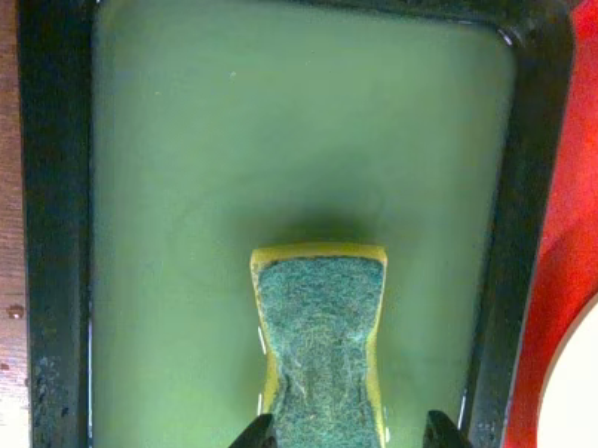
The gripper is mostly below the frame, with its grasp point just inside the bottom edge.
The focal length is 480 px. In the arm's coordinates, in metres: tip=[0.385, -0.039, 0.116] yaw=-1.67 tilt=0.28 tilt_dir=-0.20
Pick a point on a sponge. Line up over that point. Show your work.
Sponge: at (318, 279)
Spot straight below the gripper: (347, 307)
Offset right in the image: about -0.011 m
Offset up in the image: about 0.011 m
Image right, in the arm's axes = (cos(yaw), sin(yaw)) = (cos(-1.67), sin(-1.67)) = (-0.099, -0.995)
Image up, in the arm's axes = (-sin(yaw), cos(yaw)) = (0.995, -0.099)
Move = offset right * image right + offset up * image up = -0.011 * (-0.099, -0.995) + 0.011 * (0.995, -0.099) = (0.012, 0.010) m
Goal = tip + move = (0.385, -0.039) + (0.012, 0.010) = (0.397, -0.029) m
Length of the move = sqrt(0.012^2 + 0.010^2) = 0.016 m
Lined up to begin with (within 0.02 m)? 0.016 < 0.02, so yes
